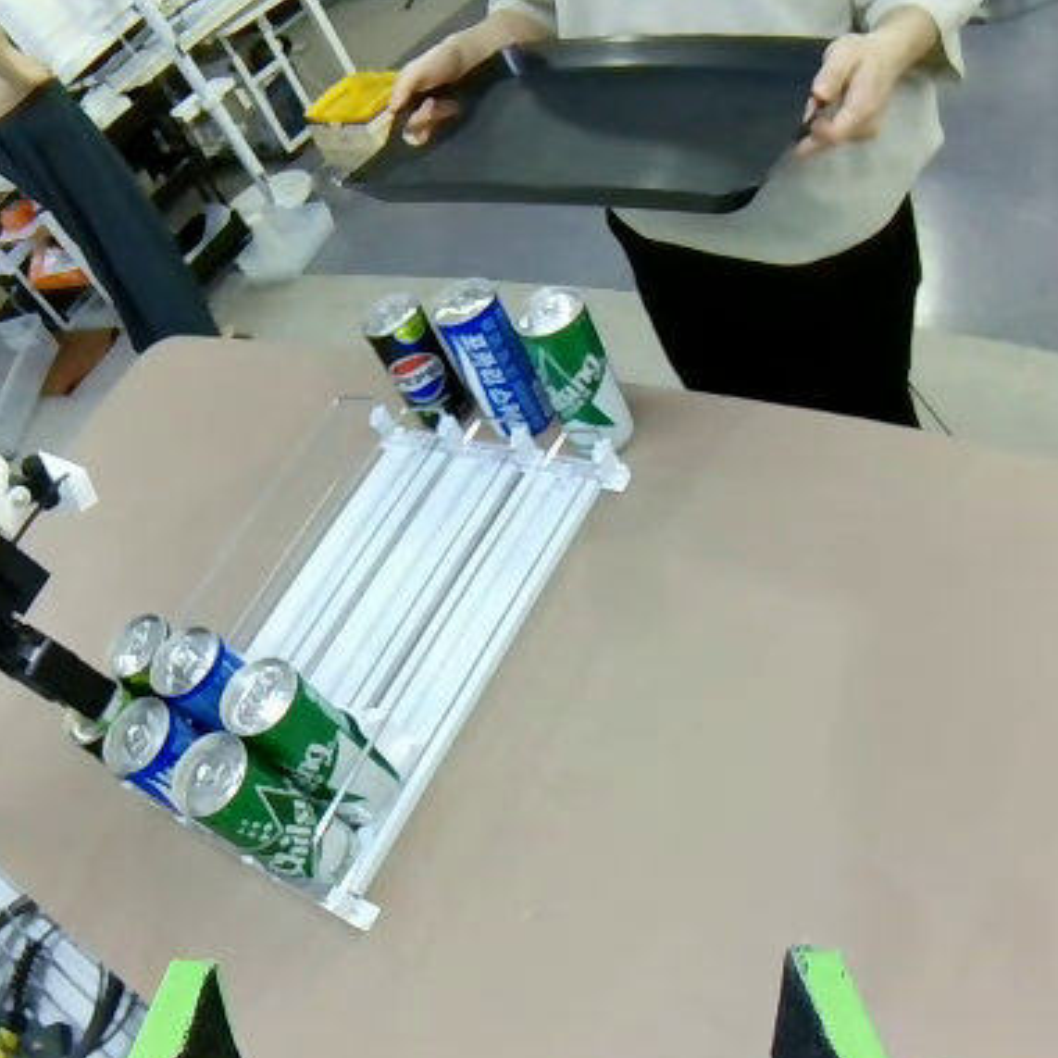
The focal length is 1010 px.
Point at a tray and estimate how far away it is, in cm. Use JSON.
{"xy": [631, 120], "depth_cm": 68.3}
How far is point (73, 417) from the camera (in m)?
2.89
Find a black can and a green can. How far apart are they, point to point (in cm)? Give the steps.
Black can: at (398, 329), depth: about 76.2 cm
Green can: at (565, 348), depth: about 67.7 cm
Difference in the image plane: about 13.5 cm
Depth difference = 76.2 - 67.7 = 8.5 cm
Distance = sqrt(difference in the image plane^2 + depth difference^2) = sqrt(13.5^2 + 8.5^2) = 16.0 cm
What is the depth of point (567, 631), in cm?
68.9
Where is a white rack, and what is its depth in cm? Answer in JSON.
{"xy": [409, 598], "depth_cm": 75.3}
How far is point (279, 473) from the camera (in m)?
0.91
